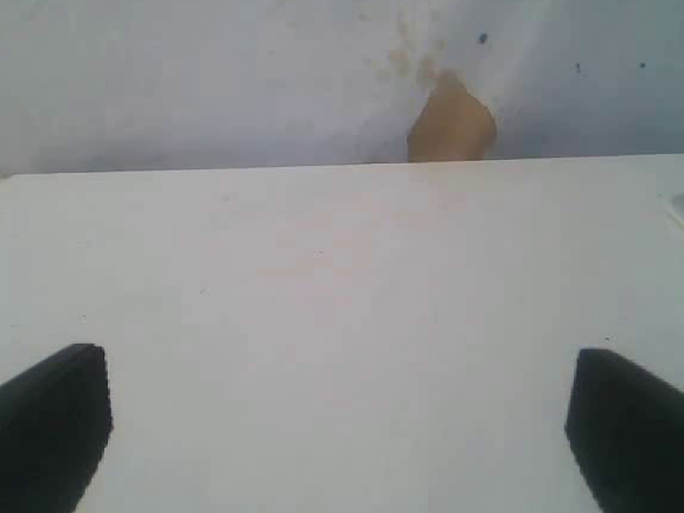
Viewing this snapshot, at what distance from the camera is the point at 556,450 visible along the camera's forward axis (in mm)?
313

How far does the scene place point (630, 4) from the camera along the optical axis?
0.596m

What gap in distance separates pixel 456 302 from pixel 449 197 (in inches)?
6.88

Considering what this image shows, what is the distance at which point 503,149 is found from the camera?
2.262 feet

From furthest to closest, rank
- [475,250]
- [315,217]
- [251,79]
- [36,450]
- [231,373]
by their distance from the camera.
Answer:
[251,79], [315,217], [475,250], [231,373], [36,450]

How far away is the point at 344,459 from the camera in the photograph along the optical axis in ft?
1.048

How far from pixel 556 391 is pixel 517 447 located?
5.0cm

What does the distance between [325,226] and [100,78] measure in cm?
35.0

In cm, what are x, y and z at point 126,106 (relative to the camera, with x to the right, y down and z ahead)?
(-26.0, -18.1, 69.3)

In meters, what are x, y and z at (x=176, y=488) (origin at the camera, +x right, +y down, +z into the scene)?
(-0.087, 0.121, 0.313)

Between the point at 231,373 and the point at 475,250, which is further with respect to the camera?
the point at 475,250

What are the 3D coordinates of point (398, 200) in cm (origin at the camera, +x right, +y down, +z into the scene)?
(5.7, -5.6, 57.9)

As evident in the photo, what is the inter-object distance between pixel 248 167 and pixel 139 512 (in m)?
0.489

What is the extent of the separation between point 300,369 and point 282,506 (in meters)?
0.099

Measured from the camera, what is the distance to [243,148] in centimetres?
71.4

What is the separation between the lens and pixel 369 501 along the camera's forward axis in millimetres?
297

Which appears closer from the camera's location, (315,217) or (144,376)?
(144,376)

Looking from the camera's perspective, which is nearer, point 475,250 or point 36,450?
point 36,450

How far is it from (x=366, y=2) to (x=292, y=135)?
17.5cm

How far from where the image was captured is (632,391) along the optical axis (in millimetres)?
100

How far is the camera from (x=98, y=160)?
735 mm

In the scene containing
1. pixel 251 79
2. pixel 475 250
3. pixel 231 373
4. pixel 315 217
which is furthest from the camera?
pixel 251 79

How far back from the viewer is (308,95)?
672 mm
